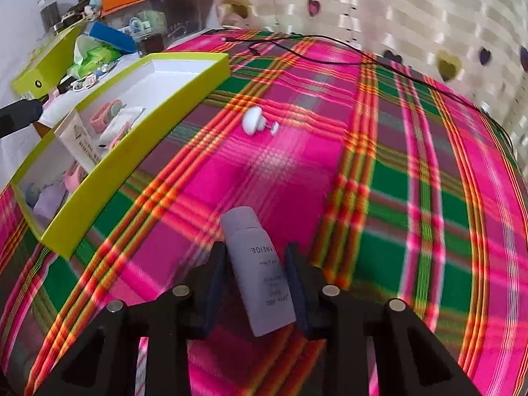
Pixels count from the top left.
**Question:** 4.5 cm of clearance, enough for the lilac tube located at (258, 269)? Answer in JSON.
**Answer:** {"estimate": true}

